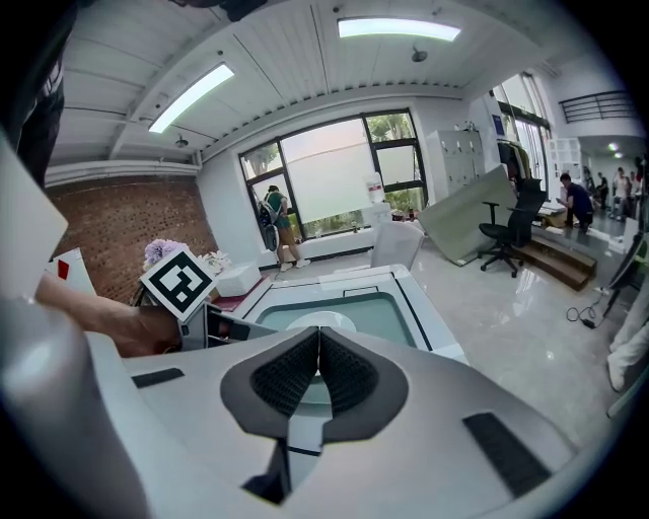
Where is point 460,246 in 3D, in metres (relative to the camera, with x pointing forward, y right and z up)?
(1.697, 1.939, 0.121)

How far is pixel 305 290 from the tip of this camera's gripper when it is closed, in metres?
0.389

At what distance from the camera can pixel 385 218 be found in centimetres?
223.5

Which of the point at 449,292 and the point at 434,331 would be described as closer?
the point at 434,331

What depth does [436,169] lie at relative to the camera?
201.4cm

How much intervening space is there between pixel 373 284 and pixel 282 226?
91.66 inches

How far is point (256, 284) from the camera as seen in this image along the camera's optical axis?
0.513 m

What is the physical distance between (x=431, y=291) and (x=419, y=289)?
142.1cm

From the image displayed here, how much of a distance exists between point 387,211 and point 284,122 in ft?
8.056

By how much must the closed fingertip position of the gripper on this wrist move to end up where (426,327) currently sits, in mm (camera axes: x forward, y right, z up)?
(132, 204, -83)

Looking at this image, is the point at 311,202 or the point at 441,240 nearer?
the point at 441,240

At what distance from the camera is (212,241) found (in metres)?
3.178

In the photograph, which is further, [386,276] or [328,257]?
[328,257]

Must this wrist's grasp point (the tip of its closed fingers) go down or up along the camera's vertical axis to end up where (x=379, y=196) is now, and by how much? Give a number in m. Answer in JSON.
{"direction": "up", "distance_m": 0.971}

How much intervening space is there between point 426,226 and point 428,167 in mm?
1319

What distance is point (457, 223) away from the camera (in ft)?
5.790

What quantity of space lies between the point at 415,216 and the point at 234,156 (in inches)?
150.18

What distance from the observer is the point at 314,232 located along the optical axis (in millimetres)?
3208

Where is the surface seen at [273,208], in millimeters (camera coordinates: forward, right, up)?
(2367, -783, 769)

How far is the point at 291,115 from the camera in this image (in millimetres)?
2087

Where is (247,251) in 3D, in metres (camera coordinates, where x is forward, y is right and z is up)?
(3.240, -1.650, 0.082)

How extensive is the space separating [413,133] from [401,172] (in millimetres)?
845

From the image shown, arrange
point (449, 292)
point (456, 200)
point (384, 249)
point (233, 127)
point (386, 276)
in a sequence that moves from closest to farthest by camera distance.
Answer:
point (386, 276) < point (384, 249) < point (449, 292) < point (456, 200) < point (233, 127)

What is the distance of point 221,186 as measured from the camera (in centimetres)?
280.2

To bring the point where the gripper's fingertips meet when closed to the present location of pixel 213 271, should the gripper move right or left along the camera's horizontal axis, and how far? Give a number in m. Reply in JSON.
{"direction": "left", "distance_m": 0.374}

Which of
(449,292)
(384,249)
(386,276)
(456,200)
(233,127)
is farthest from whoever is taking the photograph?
(233,127)

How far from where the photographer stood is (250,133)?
227.2 cm
